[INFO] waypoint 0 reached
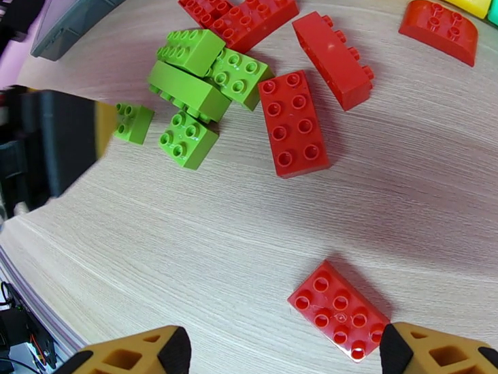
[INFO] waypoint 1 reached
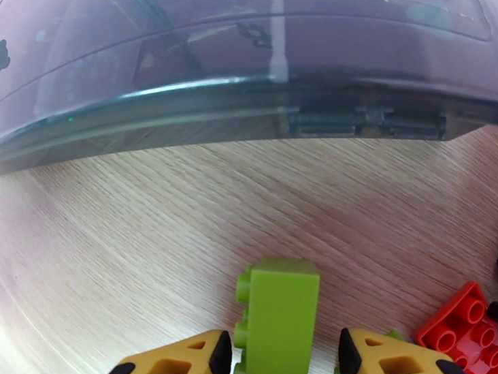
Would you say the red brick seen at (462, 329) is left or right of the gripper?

right

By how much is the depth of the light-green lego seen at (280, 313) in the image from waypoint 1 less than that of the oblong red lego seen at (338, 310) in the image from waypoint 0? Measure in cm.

8.1

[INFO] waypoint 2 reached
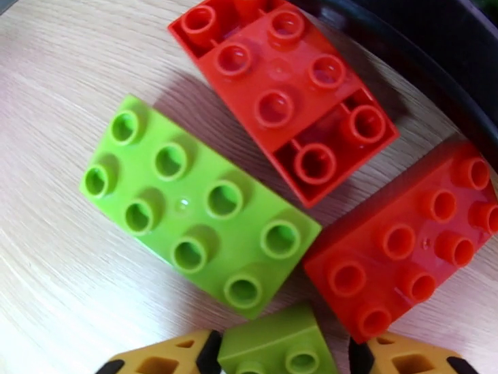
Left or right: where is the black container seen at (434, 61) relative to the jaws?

right

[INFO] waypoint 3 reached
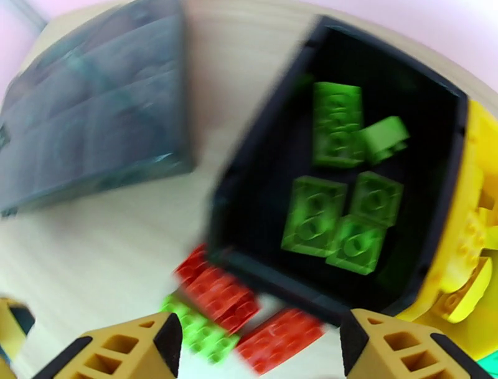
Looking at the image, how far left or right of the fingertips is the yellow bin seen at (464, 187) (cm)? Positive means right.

11.7

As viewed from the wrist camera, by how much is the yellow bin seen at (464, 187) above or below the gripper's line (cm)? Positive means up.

3.8

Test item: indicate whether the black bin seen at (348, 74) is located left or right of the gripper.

right

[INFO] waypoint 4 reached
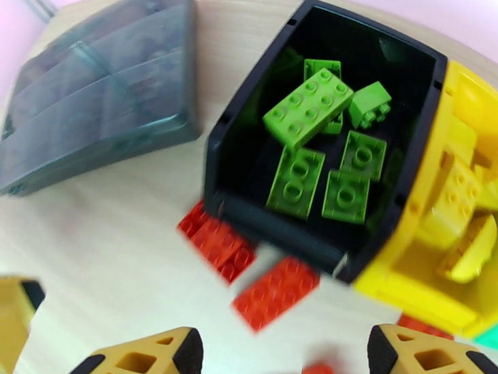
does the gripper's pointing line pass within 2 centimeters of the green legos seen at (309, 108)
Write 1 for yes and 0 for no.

0

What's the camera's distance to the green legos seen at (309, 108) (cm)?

19.5

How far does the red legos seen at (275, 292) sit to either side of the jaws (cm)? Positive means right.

-0.6

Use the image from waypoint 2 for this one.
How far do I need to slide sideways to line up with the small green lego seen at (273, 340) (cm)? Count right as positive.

-0.4

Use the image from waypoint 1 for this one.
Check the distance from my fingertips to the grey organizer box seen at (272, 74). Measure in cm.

8.2

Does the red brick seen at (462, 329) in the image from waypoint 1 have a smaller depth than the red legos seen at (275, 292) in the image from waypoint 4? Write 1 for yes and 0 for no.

1

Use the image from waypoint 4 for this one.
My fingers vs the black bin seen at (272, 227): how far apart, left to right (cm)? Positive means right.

-0.7

